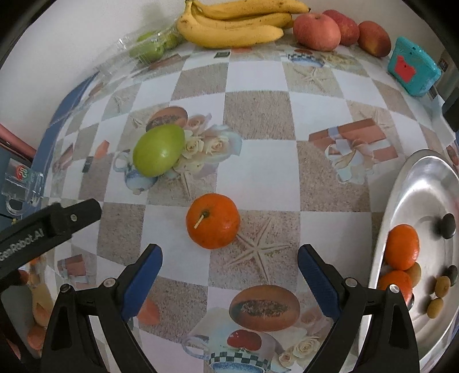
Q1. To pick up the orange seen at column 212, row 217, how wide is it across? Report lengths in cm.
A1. ~3.5 cm.

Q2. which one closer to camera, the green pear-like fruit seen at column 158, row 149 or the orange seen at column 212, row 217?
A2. The orange.

